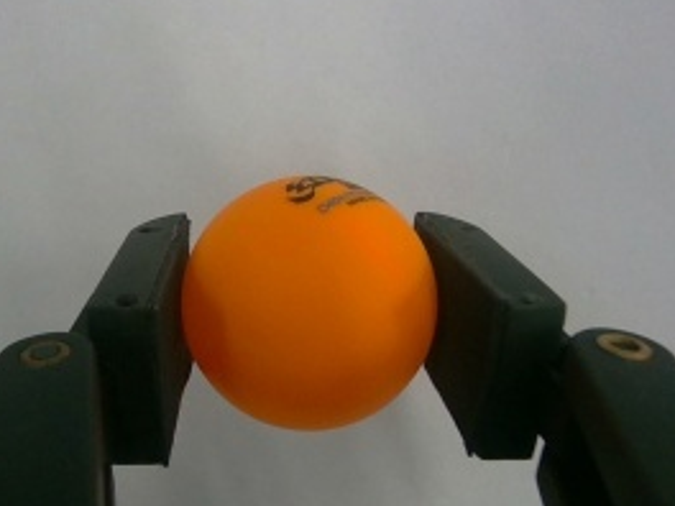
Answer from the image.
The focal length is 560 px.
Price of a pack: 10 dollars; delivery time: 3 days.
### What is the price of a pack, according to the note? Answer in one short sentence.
A pack costs 10 dollars.

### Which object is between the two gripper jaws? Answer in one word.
Ball

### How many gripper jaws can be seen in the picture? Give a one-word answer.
Two

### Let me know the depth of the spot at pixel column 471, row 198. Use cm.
14.7 cm

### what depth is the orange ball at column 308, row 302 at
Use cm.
8.4 cm

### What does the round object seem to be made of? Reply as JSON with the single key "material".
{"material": "plastic"}

